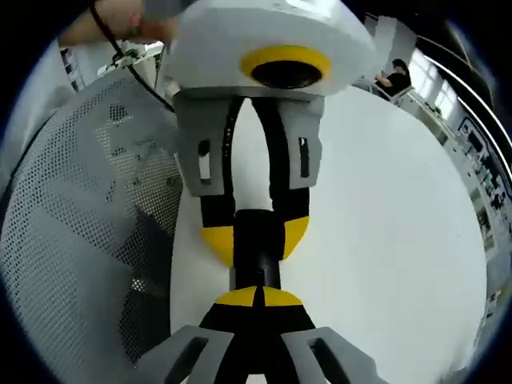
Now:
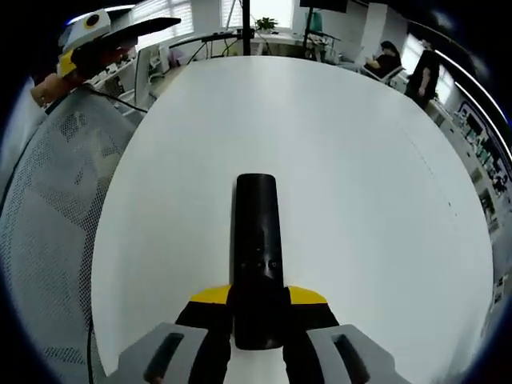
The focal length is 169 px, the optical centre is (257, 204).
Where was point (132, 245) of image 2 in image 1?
hidden
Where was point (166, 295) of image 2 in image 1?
hidden
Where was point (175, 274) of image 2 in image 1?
hidden
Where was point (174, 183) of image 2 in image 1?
hidden
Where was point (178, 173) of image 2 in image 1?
hidden
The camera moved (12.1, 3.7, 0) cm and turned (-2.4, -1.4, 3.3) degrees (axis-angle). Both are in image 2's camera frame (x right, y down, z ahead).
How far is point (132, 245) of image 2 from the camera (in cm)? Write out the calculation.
Match in image 1: hidden, so can't triangulate
Depth ≈ 13.7 cm
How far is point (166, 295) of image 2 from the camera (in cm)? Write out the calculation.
Match in image 1: hidden, so can't triangulate
Depth ≈ 11.8 cm
